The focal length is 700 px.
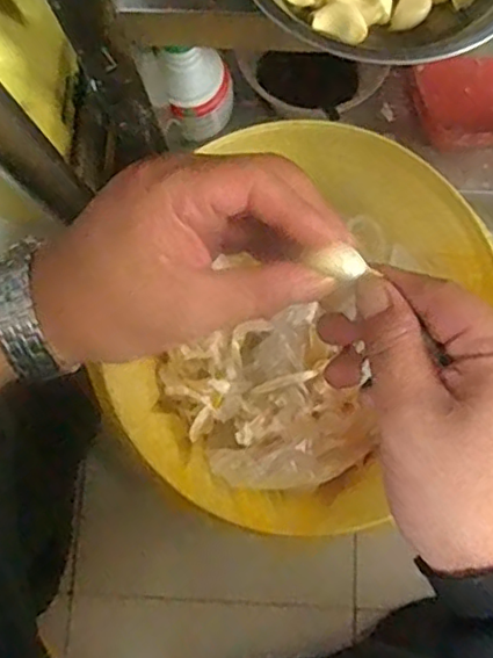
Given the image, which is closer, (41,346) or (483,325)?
(483,325)

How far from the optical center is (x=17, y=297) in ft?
0.96

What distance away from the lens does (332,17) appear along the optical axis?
0.34 metres

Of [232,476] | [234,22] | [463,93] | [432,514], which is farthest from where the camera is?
[463,93]

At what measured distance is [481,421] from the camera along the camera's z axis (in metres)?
0.26

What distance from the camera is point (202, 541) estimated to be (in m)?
0.82

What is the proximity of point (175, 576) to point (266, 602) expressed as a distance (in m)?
0.10

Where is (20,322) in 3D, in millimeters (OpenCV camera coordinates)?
(-94, -4, 296)

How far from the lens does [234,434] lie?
578 mm

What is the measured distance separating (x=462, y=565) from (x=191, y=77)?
44.2cm

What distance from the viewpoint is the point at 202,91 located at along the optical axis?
58.5 cm

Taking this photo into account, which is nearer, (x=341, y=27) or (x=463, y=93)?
(x=341, y=27)

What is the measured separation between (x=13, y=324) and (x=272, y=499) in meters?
0.29

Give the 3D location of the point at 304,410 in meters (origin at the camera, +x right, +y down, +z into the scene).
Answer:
(0.046, 0.061, 0.568)

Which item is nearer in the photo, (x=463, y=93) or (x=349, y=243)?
(x=349, y=243)

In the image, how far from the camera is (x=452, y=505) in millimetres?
260

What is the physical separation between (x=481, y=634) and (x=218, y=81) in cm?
46.4

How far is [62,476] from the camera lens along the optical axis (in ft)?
2.17

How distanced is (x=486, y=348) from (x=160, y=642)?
659 mm

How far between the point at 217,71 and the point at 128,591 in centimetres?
57.1

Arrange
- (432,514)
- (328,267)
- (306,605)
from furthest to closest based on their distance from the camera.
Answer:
(306,605)
(328,267)
(432,514)

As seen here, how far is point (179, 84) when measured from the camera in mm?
571

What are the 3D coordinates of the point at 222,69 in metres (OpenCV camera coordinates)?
(-0.021, -0.221, 0.573)
